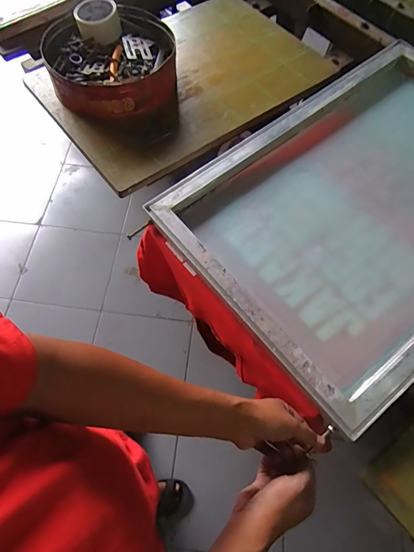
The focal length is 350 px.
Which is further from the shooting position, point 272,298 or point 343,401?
point 272,298

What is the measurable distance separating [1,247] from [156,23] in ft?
4.14

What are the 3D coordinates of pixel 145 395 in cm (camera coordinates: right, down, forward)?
(-6.4, 12.4, 35.7)

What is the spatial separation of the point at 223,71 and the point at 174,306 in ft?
3.09

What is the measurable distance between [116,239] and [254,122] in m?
1.09

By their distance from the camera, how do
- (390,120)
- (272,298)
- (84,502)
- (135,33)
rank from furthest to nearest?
(135,33) > (390,120) > (272,298) > (84,502)

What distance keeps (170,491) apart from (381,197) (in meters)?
1.13

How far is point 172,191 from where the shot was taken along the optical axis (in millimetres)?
605

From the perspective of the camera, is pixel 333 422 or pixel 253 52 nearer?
pixel 333 422

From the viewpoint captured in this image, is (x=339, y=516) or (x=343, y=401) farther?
(x=339, y=516)

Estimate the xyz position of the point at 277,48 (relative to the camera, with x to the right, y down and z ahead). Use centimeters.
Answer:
(16.2, -52.2, 83.2)

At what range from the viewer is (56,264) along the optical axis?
164.0cm

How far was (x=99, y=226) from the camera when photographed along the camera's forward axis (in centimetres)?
171.2

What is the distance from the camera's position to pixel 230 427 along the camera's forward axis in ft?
1.35

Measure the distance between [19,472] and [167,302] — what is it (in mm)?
1266

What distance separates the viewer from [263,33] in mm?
851

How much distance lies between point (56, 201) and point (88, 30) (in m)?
1.17

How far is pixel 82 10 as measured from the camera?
2.442 ft

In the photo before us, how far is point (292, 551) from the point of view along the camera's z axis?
45.17 inches

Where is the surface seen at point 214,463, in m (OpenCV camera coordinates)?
(0.028, 0.668, 1.224)

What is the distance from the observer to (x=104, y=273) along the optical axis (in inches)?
63.28

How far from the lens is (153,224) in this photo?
0.60 meters

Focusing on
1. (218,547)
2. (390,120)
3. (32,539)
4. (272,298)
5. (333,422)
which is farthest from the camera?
(390,120)
